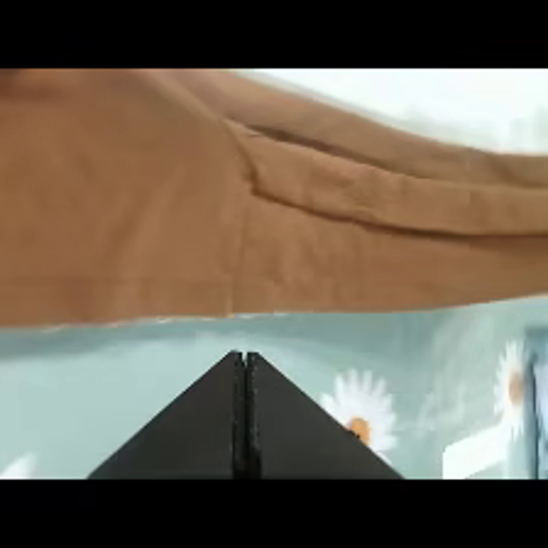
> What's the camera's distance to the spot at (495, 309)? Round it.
67 cm.
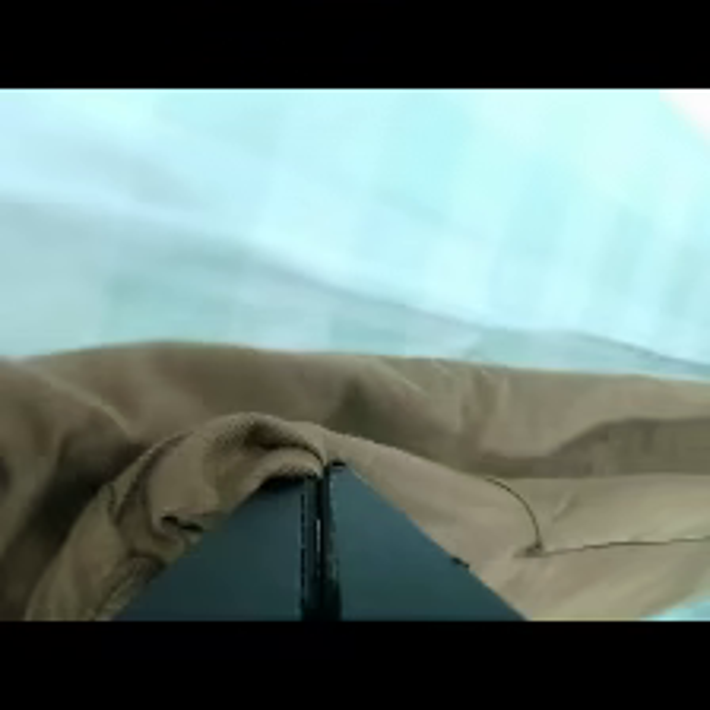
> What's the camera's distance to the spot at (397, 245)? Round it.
26 cm.
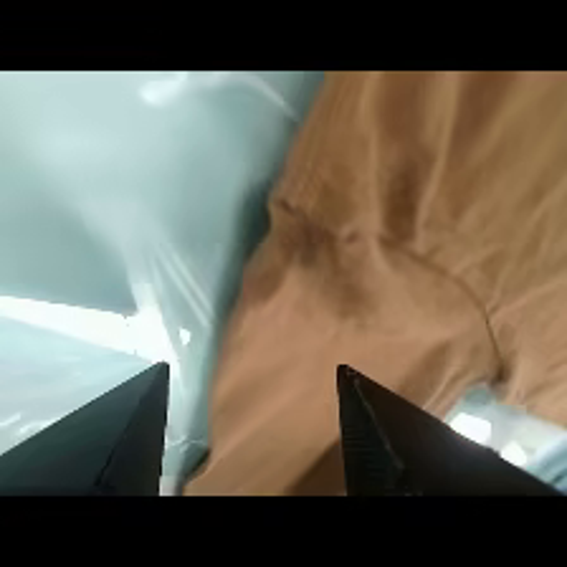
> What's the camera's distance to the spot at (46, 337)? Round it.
17 cm.
